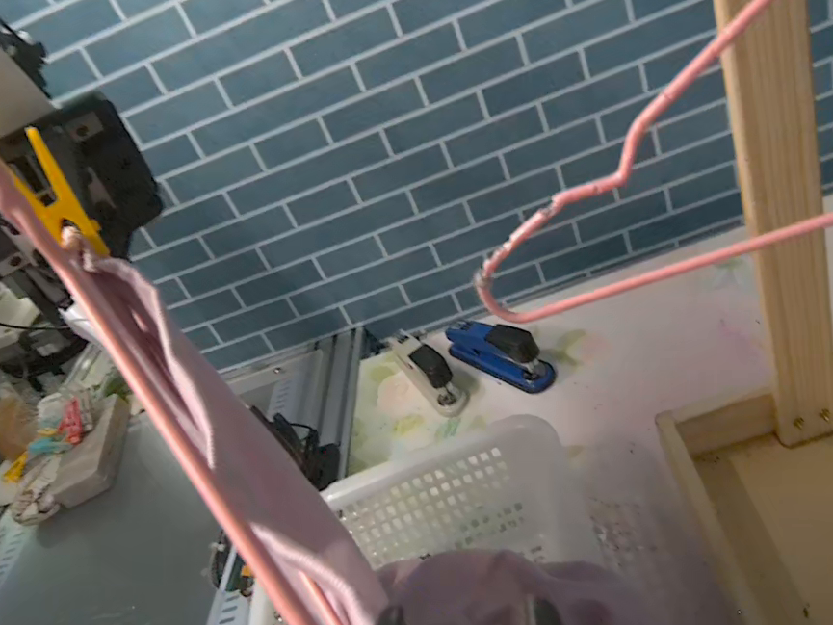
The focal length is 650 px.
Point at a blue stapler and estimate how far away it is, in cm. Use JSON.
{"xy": [494, 349], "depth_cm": 73.6}
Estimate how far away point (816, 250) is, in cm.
45.9
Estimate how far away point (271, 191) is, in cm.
82.1
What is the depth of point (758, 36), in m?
0.383
